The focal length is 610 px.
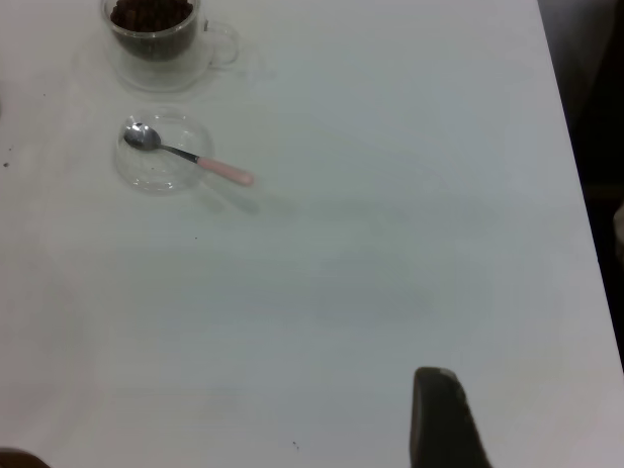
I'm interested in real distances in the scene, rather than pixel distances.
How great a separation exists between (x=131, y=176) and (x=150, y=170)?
0.054 ft

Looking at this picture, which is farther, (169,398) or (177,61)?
(177,61)

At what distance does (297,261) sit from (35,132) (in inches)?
10.51

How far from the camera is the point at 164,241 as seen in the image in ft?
1.689

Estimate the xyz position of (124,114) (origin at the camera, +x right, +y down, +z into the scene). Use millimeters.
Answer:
(-174, -111, 574)

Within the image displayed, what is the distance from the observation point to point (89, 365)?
462mm

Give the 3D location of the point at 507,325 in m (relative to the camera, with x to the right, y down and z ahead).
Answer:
(0.156, 0.074, 0.497)

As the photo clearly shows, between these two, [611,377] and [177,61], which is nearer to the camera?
[611,377]

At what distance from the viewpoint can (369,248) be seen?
52.3cm

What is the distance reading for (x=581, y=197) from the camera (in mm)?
558

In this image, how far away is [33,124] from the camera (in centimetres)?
56.2

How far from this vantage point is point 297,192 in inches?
21.45

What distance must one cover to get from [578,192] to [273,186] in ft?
0.899

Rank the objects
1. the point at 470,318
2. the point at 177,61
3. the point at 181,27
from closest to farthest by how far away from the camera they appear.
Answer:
1. the point at 470,318
2. the point at 181,27
3. the point at 177,61

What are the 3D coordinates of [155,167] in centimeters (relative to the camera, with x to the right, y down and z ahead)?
(-14.0, -5.9, 54.9)

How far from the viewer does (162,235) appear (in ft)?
1.699

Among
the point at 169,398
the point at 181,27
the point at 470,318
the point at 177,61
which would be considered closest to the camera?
the point at 169,398

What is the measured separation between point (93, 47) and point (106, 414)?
36.1 cm

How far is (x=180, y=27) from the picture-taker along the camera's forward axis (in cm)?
53.7

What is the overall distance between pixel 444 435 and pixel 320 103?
1.711ft

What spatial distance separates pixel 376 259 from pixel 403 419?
133 mm

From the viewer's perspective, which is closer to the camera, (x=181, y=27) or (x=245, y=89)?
(x=181, y=27)

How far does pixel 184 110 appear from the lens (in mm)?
581
